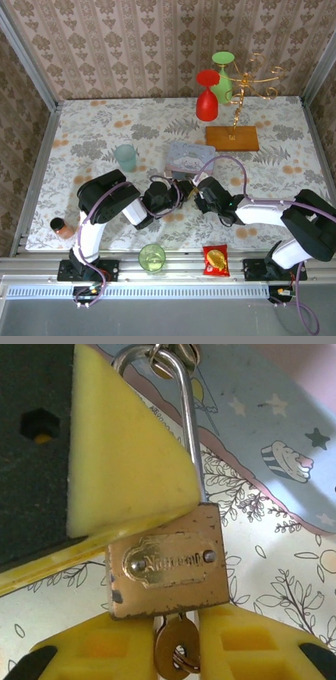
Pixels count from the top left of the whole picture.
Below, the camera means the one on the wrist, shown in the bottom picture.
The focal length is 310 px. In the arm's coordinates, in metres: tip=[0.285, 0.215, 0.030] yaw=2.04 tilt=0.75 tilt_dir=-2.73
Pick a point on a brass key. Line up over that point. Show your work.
Brass key: at (177, 652)
Where the gripper would land: (176, 611)
Gap right in the image: about -0.001 m
Gap up in the image: about -0.008 m
Image right, in the arm's axes = (cos(yaw), sin(yaw)) = (cos(2.04), sin(2.04)) = (-0.452, 0.892)
Image up, in the arm's axes = (-sin(yaw), cos(yaw)) = (-0.892, -0.452)
Move = gap right * image right + gap up * image up = -0.001 * (-0.452, 0.892) + (-0.008) * (-0.892, -0.452) = (0.008, 0.003) m
Goal = tip + move = (0.285, 0.215) + (0.008, 0.003) = (0.293, 0.218) m
Distance to move = sqrt(0.008^2 + 0.003^2) = 0.009 m
Lined up already (within 0.02 m)? 0.009 < 0.02, so yes
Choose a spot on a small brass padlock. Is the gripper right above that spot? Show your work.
Small brass padlock: at (167, 562)
Where the gripper would land: (176, 611)
Gap right in the image: about -0.003 m
Gap up in the image: about 0.012 m
Image right, in the arm's axes = (cos(yaw), sin(yaw)) = (cos(2.04), sin(2.04)) = (-0.452, 0.892)
Image up, in the arm's axes = (-sin(yaw), cos(yaw)) = (-0.892, -0.452)
Move = gap right * image right + gap up * image up = -0.003 * (-0.452, 0.892) + 0.012 * (-0.892, -0.452) = (-0.009, -0.008) m
Goal = tip + move = (0.285, 0.215) + (-0.009, -0.008) = (0.276, 0.207) m
Distance to move = sqrt((-0.009)^2 + (-0.008)^2) = 0.012 m
Lined up (within 0.02 m)? 0.012 < 0.02, so yes
